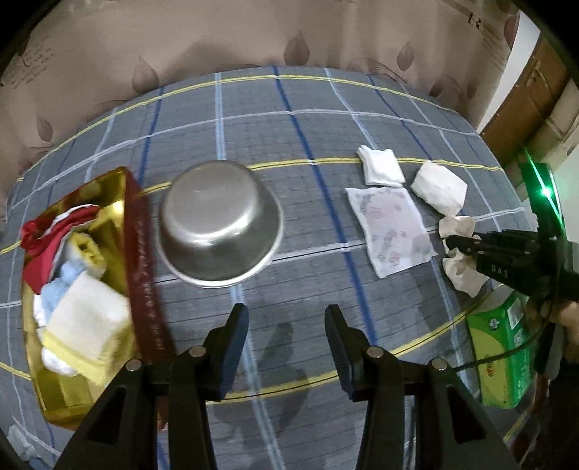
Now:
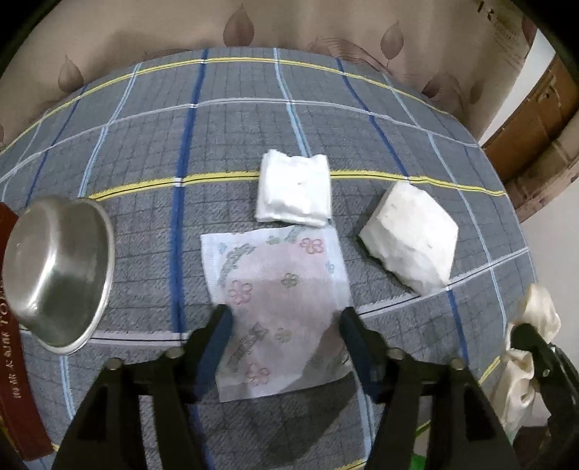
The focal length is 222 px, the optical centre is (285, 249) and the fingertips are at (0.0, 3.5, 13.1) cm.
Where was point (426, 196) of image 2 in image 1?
[444, 167]
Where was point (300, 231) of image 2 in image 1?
[390, 189]
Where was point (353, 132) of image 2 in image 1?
[395, 133]
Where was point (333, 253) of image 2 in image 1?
[407, 199]
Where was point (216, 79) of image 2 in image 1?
[296, 93]
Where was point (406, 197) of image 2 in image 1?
[432, 167]
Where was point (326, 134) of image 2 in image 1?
[381, 135]
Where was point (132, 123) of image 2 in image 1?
[248, 121]
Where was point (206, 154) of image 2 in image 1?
[321, 146]
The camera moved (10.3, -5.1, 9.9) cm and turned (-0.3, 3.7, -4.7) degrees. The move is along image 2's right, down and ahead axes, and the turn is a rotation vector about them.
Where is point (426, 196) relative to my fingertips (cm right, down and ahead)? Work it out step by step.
Same point in image 1: (444, 167)
Lens distortion: too large to triangulate
Depth by eye: about 14.6 cm
Right of the camera: about 11.1 cm
Down from the camera: about -4.2 cm
From the fingertips = (right, down, depth) - fingertips = (11.1, -4.2, 14.6) - (0.0, 3.5, 13.1) = (11.1, -7.7, 1.5) cm
Would closing now pinch that exact spot? no
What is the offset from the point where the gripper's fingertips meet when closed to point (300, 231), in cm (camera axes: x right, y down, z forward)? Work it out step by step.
Same point in image 1: (390, 189)
Lens distortion: too large to triangulate
Depth by eye: about 13.9 cm
Right of the camera = (x - centre x) * depth / focal length = (300 - 285) * 13.9 / 222 = 0.9 cm
Down from the camera = (y - centre y) * depth / focal length = (231 - 249) * 13.9 / 222 = -1.1 cm
From the fingertips = (right, down, depth) - fingertips = (0.9, -1.1, 13.9) - (0.0, 3.5, 13.1) = (0.9, -4.6, 0.8) cm
Would closing now pinch that exact spot? no
